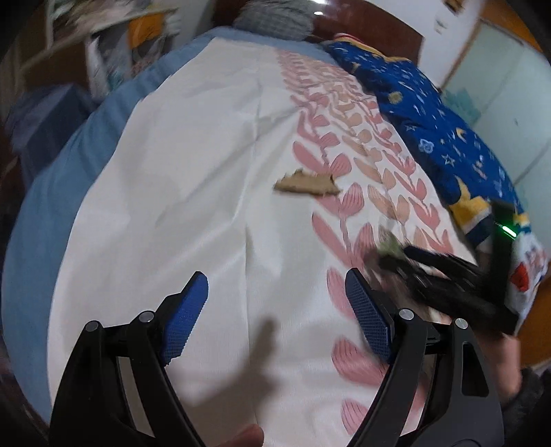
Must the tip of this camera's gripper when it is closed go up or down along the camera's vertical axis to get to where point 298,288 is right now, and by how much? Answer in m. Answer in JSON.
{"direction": "down", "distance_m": 0.029}

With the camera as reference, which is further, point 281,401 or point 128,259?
point 128,259

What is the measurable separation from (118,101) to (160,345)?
41.4cm

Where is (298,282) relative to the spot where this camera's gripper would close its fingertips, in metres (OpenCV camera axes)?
(0.022, 0.024, 0.066)

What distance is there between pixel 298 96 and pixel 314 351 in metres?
0.488

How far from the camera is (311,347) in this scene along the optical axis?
0.165 metres

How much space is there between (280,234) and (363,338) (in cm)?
14.0

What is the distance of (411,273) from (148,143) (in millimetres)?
339

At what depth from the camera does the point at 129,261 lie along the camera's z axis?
0.536 feet

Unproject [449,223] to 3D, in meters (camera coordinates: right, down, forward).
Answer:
(0.382, 0.006, 0.350)

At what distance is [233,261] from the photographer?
0.194 metres

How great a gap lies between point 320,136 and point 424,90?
46.36 inches

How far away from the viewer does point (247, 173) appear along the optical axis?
0.234 metres

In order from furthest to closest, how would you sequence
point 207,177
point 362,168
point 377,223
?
point 362,168
point 377,223
point 207,177

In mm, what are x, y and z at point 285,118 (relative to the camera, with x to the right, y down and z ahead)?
(16, -165, 313)

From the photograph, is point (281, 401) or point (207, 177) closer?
point (281, 401)

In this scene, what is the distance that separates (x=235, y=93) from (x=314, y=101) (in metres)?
0.181

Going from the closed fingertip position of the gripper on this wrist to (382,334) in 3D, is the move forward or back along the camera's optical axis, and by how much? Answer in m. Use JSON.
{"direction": "back", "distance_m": 0.061}

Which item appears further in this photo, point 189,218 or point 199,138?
point 199,138

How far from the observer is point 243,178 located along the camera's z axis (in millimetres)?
230

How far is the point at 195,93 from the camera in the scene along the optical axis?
1.077 ft

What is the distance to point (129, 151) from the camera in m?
0.222

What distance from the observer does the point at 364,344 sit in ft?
0.560

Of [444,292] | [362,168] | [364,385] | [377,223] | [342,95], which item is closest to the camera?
[444,292]

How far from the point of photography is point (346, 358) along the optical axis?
16.1 centimetres

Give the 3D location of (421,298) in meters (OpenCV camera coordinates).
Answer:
(0.122, 0.066, 0.138)

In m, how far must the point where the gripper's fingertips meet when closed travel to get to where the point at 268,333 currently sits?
0.073
